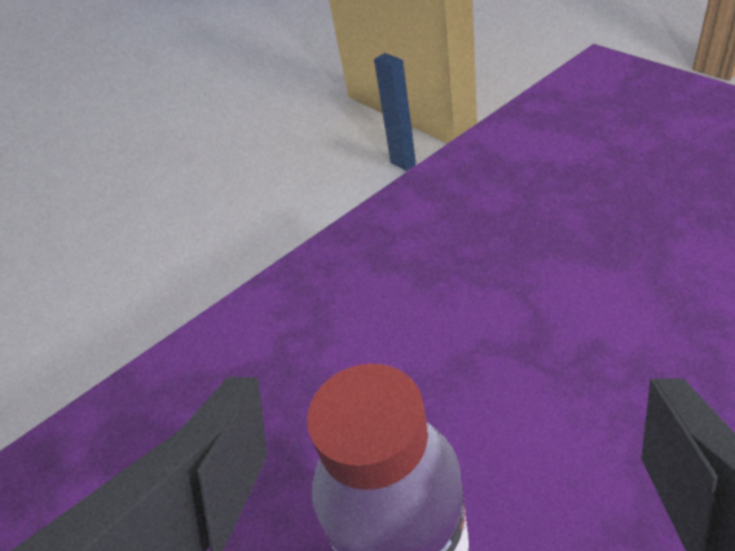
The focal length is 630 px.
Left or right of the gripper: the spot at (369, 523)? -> Left
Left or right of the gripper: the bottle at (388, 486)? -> Left
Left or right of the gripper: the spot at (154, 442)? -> Left
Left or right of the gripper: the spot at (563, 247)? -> Right
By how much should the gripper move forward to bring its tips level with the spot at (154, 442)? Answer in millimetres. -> 127 mm
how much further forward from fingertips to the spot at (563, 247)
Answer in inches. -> 9.1 in
